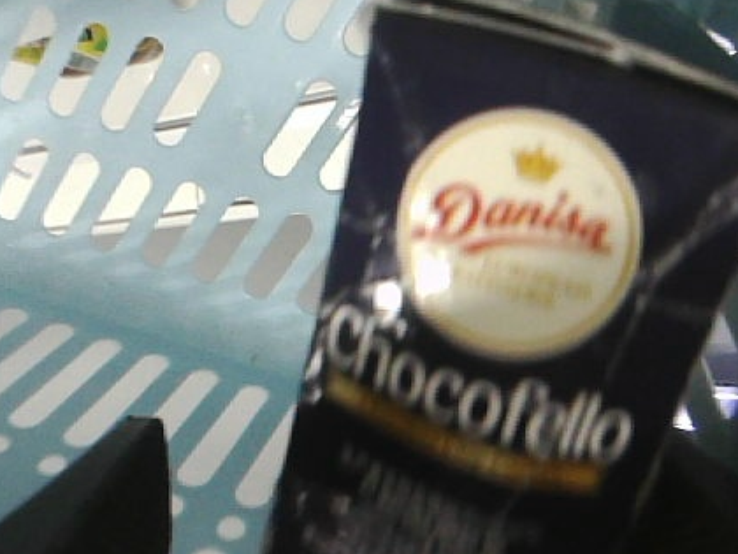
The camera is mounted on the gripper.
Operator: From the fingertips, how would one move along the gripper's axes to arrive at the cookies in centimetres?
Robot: It's 1.3 centimetres to the right, 2.9 centimetres up and 2.5 centimetres back.
